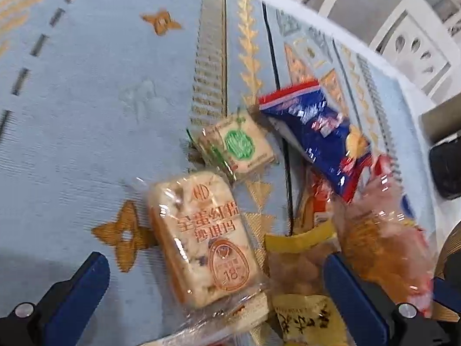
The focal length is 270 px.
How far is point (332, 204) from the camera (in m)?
0.195
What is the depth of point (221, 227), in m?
0.148
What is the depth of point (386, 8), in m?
0.431
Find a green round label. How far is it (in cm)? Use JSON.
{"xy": [237, 142], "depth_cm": 19.0}
